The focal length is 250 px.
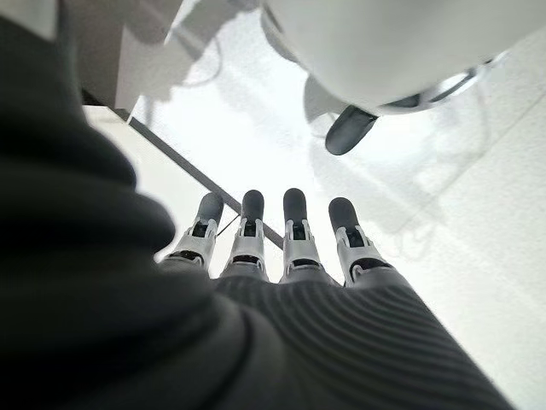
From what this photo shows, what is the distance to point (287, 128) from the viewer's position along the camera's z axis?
0.564 meters

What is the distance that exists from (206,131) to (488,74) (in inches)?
22.29

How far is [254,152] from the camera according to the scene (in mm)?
598

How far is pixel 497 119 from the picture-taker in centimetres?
46.1

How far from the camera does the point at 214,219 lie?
13.5cm

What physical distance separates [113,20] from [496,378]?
1.234 meters

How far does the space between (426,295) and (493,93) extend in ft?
1.382

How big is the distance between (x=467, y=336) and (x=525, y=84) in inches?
20.66

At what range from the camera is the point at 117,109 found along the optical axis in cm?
64.4

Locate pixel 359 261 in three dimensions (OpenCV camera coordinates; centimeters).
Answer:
(4.1, 2.1, 9.7)

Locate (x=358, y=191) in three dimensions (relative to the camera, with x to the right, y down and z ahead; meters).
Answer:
(0.235, -0.033, 0.555)

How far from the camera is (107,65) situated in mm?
643

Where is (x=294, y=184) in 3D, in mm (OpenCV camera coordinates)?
(102, -54, 590)

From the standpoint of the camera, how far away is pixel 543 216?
47.0 centimetres

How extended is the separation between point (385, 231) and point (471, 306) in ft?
0.792

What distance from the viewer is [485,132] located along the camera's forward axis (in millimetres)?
471

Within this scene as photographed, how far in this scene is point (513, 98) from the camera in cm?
44.7

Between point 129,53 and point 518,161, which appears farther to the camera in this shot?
point 129,53

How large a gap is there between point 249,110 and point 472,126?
1.435ft
